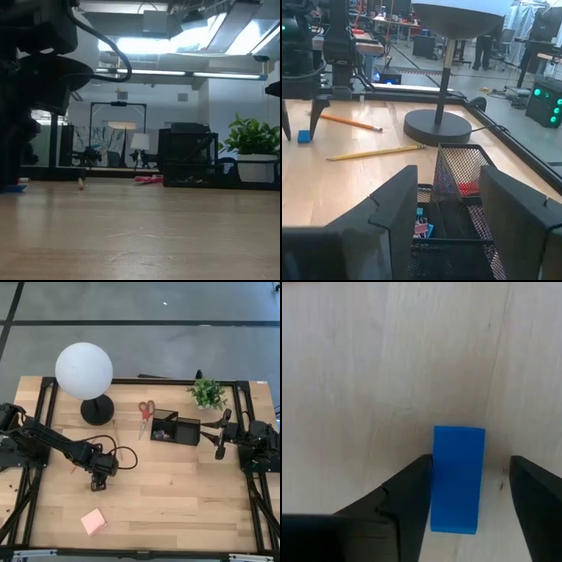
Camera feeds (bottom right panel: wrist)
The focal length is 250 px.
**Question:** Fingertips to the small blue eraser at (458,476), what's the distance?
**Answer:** 1.8 cm

